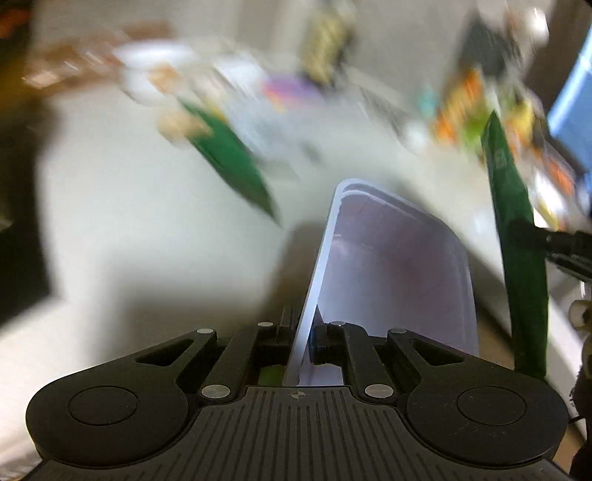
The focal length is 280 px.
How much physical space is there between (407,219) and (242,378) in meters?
0.18

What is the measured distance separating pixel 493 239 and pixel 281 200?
350 millimetres

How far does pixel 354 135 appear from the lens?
1.523ft

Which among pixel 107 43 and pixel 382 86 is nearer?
pixel 107 43

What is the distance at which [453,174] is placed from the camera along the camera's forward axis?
48.9 cm

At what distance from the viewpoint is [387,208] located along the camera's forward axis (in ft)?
0.67

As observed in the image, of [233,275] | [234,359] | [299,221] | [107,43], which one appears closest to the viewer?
[234,359]

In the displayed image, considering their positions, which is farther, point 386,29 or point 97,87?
point 386,29

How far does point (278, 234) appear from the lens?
0.26 m

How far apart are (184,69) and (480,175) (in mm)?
670

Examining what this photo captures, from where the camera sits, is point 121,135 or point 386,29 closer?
point 121,135

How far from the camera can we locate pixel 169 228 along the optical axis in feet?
0.77

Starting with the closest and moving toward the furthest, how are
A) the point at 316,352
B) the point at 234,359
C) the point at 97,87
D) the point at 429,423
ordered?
the point at 429,423, the point at 234,359, the point at 316,352, the point at 97,87

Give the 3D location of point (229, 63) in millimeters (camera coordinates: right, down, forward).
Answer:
(-170, -452, 571)

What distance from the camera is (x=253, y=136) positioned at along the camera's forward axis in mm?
372

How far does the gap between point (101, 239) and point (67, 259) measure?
0.131 ft

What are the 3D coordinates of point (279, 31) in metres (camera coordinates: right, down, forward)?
(-0.039, -0.441, 0.448)

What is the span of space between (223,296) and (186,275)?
3.6 centimetres

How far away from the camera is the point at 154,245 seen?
0.715 feet

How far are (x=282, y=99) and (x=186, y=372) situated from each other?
0.52 metres

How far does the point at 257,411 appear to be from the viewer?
0.06 metres

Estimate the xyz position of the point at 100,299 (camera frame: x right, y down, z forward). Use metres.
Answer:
(-0.153, 0.042, 0.172)

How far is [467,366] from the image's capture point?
0.06 metres
